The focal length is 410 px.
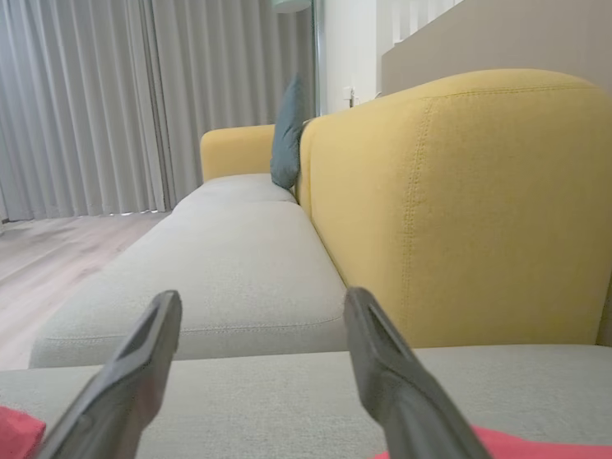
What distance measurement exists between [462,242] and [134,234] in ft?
8.719

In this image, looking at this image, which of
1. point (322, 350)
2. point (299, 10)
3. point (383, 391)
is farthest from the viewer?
point (299, 10)

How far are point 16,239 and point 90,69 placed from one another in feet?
5.269

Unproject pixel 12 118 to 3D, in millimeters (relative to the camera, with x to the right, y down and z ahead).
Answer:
(-2623, -1014, 3422)

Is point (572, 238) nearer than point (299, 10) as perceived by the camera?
Yes

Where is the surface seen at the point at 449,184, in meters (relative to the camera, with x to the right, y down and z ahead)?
(0.175, -0.054, 0.533)

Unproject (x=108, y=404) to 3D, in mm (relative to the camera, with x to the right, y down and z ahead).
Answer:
(-36, 32, 68)

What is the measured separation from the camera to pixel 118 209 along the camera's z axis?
12.068 ft

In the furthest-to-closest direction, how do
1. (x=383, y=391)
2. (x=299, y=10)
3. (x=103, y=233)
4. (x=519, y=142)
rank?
(x=299, y=10), (x=103, y=233), (x=519, y=142), (x=383, y=391)

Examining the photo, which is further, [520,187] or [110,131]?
[110,131]

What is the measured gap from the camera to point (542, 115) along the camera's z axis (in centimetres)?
53.0

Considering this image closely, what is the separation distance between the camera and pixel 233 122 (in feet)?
11.994

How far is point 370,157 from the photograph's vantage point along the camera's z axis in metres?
0.671

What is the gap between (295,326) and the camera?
2.040 ft

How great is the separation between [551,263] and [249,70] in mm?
3438

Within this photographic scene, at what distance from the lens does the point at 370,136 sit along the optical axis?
689 mm

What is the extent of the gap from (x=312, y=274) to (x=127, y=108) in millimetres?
3360

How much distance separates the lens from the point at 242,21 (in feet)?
11.525

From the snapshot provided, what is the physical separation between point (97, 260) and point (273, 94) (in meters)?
2.178

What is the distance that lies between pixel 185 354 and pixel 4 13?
4.109m

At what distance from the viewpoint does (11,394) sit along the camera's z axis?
376mm

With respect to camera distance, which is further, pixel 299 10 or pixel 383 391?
pixel 299 10

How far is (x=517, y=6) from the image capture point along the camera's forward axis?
0.837m
